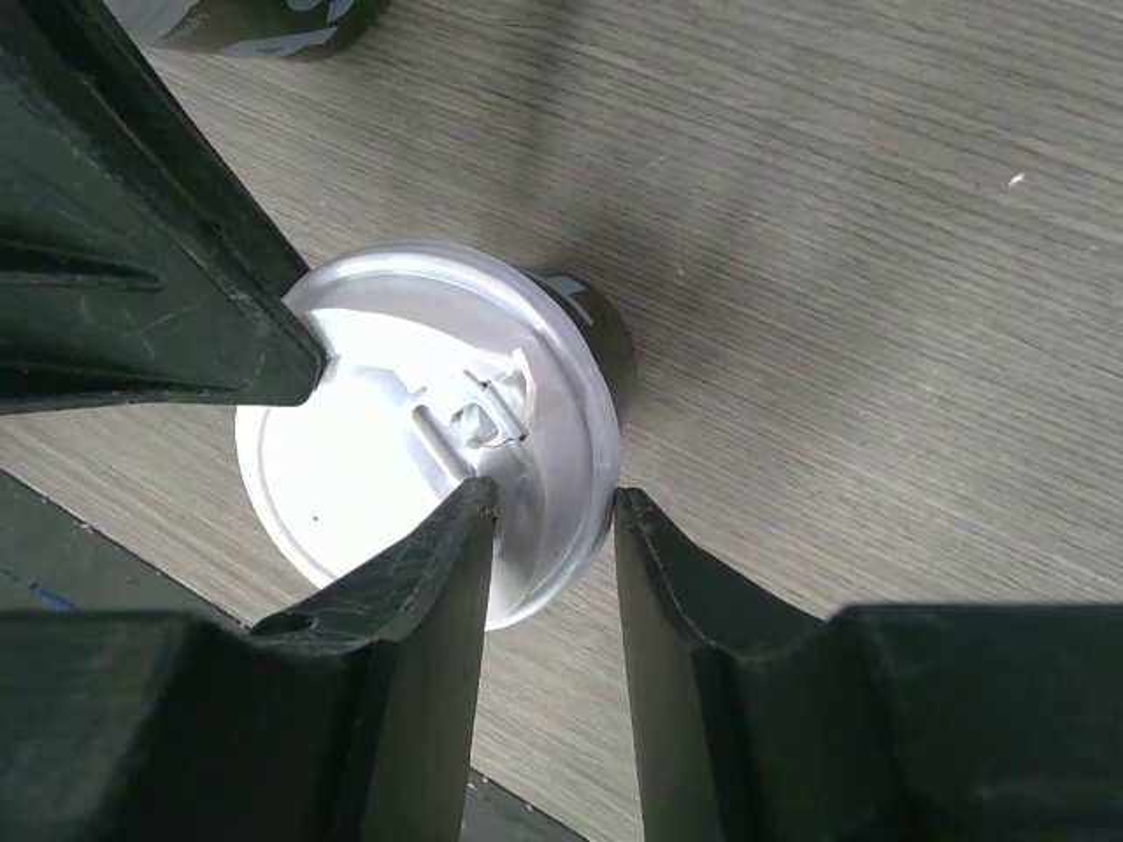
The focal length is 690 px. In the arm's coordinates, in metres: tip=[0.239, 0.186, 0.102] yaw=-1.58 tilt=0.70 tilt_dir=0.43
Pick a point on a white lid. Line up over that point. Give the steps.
White lid: pixel (462, 376)
Where the gripper would land: (551, 503)
Gap right in the image ≈ -0.013 m
Gap up in the image ≈ 0.030 m
Image right, in the arm's axes = (cos(yaw), sin(yaw)) = (cos(-1.58), sin(-1.58)) = (-0.009, -1.000)
Image up, in the arm's axes = (-sin(yaw), cos(yaw)) = (1.000, -0.009)
Move = gap right × image right + gap up × image up = -0.013 × (-0.009, -1.000) + 0.030 × (1.000, -0.009) = (0.030, 0.013) m
Goal = tip + move = (0.239, 0.186) + (0.030, 0.013) = (0.269, 0.199) m
Length of the move = √(0.030² + 0.013²) = 0.033 m
Already lined up (within 0.02 m)? 0.033 ≥ 0.02, so no
